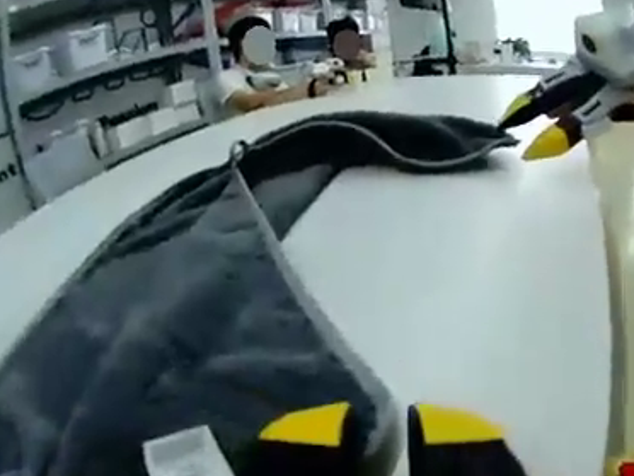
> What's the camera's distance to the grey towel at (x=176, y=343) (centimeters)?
It's roughly 16.8 centimeters from the lens.
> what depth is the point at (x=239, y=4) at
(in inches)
Estimated at 120.2 inches.
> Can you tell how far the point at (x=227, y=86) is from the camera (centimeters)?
Close to 159.8 centimeters.
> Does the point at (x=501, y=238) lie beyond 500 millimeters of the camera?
no
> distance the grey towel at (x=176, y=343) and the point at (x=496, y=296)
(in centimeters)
roughly 17.1 centimeters
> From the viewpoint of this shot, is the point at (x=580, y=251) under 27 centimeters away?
yes
